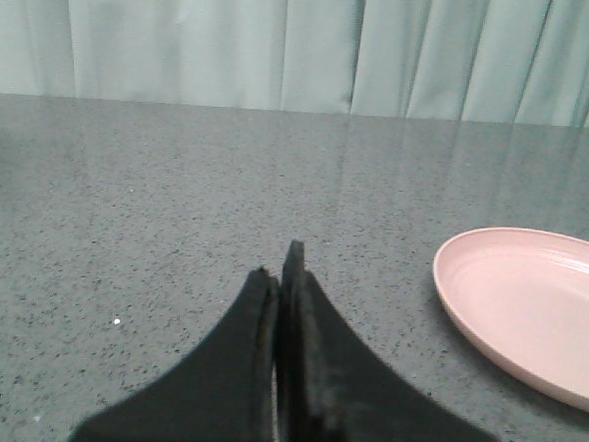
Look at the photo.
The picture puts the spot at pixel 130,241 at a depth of 41.4 centimetres.
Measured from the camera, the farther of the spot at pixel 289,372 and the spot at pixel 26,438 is the spot at pixel 26,438.
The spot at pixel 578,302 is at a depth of 38.7 centimetres.
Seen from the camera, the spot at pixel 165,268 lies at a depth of 38.4 centimetres.
